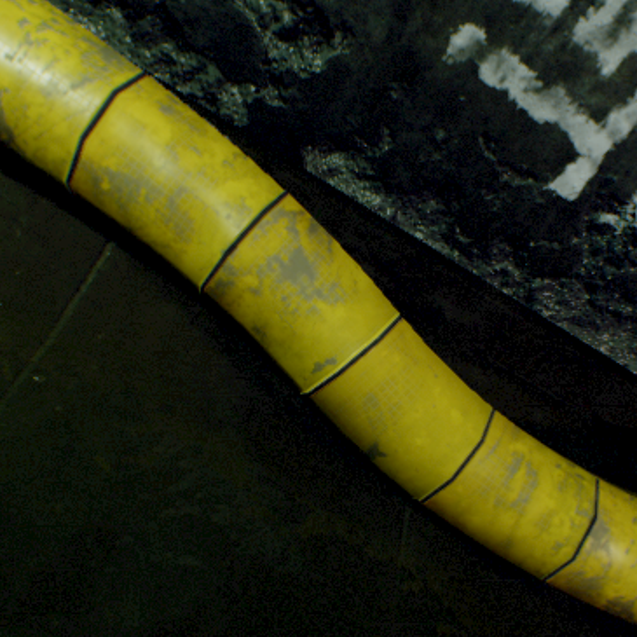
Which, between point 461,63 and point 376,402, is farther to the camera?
point 461,63

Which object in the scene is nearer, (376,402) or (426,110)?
(376,402)

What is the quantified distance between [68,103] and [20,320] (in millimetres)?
603

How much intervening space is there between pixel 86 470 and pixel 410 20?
1.59m

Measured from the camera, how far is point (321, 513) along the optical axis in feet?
5.62

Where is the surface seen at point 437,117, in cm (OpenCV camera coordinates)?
(40, -64, 191)

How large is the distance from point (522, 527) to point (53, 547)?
1293 millimetres

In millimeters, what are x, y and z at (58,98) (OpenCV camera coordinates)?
(-657, -547, 1559)

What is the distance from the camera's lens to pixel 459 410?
5.43 feet

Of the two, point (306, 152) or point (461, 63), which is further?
point (306, 152)

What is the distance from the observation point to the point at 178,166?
1.60 m

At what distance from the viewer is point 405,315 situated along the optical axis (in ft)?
7.25

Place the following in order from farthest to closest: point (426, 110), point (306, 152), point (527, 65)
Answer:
point (306, 152) → point (426, 110) → point (527, 65)

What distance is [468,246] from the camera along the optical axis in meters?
2.15

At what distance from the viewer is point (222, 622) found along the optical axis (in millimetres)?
1373

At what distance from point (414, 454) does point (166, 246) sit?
3.08 ft

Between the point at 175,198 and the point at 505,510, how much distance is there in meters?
1.31

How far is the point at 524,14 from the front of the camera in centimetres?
171

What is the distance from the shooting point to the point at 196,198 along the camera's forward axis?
5.25 ft

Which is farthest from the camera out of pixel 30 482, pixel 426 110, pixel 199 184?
pixel 426 110

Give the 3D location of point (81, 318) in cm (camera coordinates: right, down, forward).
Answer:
(-70, 1, 174)

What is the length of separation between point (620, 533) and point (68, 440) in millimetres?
1639

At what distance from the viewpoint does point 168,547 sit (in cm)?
145
